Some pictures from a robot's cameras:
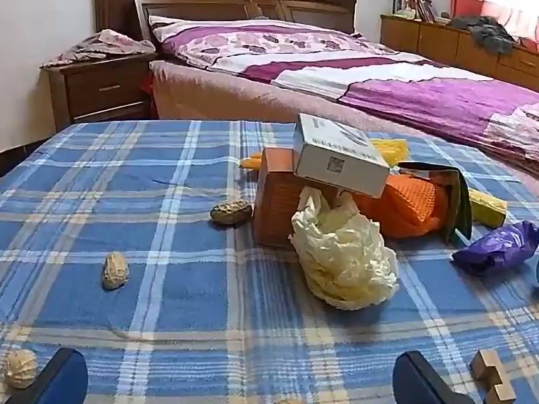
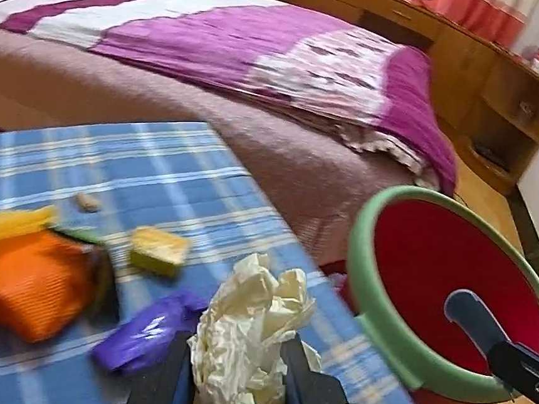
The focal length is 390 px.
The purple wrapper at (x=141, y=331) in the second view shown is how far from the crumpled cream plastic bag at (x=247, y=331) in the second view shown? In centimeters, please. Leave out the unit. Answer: 12.3
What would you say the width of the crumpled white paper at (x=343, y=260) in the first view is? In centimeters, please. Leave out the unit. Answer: 4.7
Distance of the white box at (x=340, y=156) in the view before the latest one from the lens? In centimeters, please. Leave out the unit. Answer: 19.3
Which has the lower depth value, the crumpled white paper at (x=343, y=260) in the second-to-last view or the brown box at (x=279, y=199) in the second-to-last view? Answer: crumpled white paper
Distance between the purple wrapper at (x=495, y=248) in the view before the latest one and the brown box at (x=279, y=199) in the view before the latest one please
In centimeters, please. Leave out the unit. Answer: 14.5
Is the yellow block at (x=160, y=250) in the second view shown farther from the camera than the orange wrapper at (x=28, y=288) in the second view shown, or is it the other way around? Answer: yellow block
